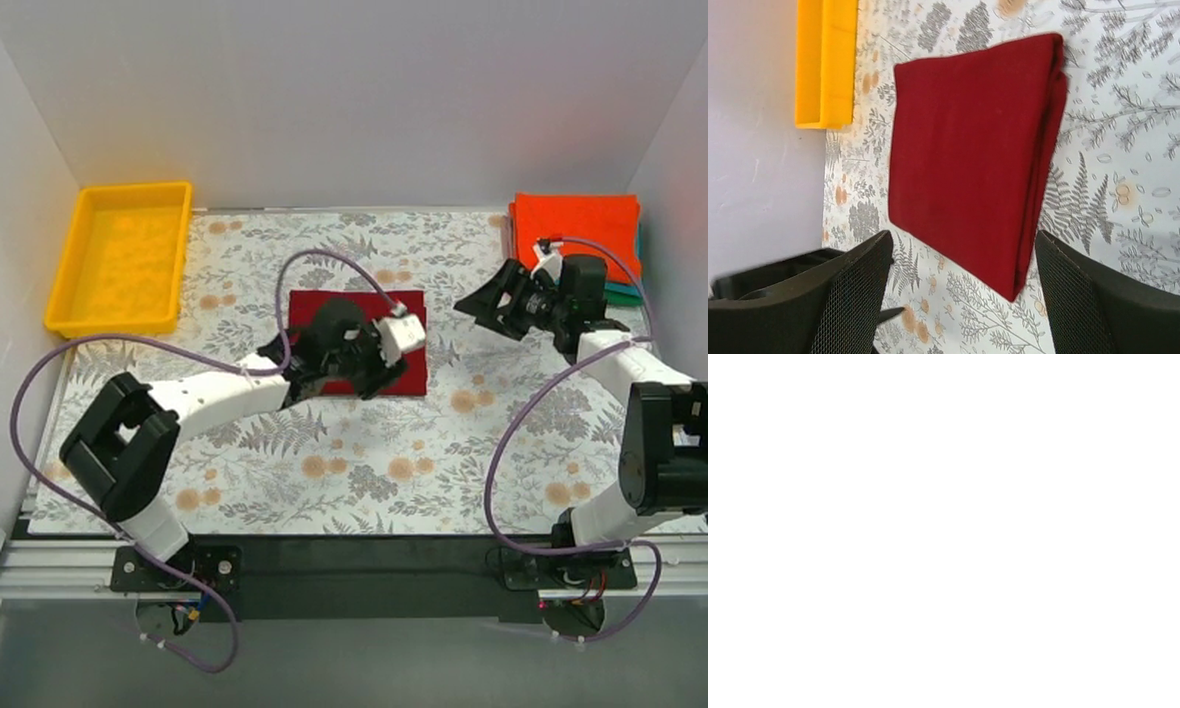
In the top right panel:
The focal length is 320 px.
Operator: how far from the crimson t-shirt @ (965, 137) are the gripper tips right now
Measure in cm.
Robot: The crimson t-shirt @ (965, 137) sits 18.7cm from the gripper's fingertips.
